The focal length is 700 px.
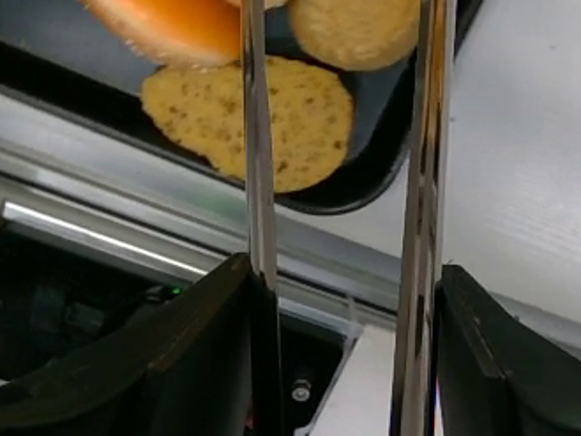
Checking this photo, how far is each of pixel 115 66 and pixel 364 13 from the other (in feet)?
0.43

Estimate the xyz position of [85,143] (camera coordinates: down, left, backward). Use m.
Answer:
(-0.039, 0.105, -0.374)

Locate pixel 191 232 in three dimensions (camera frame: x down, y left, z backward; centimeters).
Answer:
(0.8, 5.3, -39.3)

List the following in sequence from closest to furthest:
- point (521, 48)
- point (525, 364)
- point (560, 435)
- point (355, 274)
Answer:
1. point (560, 435)
2. point (525, 364)
3. point (521, 48)
4. point (355, 274)

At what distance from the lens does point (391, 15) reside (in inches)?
11.00

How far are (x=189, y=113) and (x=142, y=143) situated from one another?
2.7cm

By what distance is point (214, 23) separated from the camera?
0.29m

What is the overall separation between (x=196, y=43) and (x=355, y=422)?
25.2 cm

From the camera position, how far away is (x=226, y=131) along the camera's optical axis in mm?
326

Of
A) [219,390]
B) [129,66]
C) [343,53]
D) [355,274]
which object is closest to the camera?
[219,390]

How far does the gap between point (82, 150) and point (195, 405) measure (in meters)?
0.30

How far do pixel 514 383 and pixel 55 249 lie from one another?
34.3cm

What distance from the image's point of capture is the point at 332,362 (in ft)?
1.32

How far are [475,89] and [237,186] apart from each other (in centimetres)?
12.7

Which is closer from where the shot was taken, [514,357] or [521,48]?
[514,357]

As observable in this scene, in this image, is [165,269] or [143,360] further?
[165,269]

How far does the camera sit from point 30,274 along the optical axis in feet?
1.29

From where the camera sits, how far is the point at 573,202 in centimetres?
34.7

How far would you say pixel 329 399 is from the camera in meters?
0.42

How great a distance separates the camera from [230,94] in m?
0.32

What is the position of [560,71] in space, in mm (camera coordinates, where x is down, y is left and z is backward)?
(-70, -129, -317)

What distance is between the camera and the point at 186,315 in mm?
110

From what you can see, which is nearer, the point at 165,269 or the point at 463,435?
the point at 463,435
